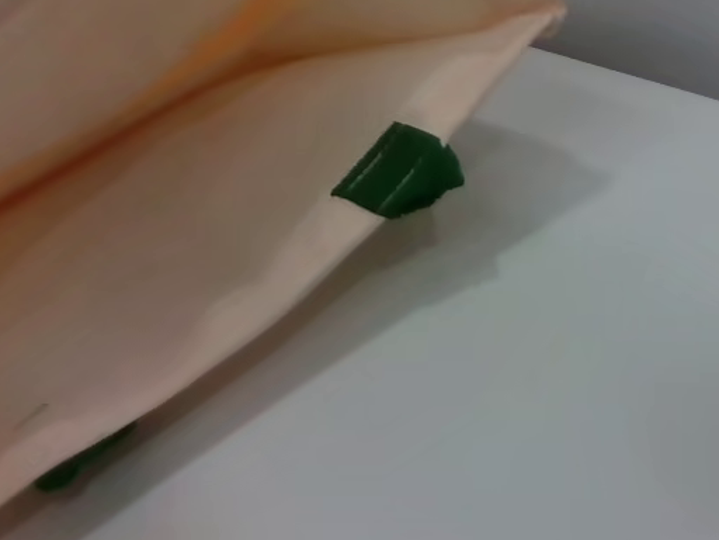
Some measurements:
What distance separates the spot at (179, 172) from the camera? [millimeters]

around 407 millimeters

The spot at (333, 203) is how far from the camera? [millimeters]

around 348 millimeters

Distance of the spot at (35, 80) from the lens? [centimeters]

around 34.6 centimeters

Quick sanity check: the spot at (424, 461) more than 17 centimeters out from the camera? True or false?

true

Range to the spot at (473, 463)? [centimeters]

around 26.9 centimeters

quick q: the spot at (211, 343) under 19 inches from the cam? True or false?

true

